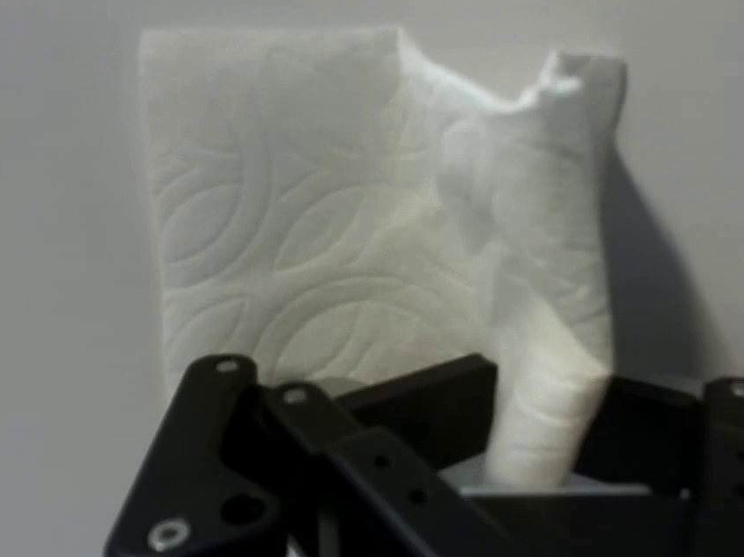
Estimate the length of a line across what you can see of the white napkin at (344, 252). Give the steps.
Physical span ≈ 9.9 cm
Edge pixels: (154, 243), (605, 266)
Span in the image = sqrt((605 - 154)^2 + (266 - 243)^2) = 452 px
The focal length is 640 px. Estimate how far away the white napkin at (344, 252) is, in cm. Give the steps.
Distance = focal length * physical span / span in the image = 640 * 9.9 / 452 = 14.0 cm
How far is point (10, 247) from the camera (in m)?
0.15
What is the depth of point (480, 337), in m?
0.15
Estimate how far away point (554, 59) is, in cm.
13.1
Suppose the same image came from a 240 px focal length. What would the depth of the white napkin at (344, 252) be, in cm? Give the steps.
Distance = focal length * physical span / span in the image = 240 * 9.9 / 452 = 5.3 cm
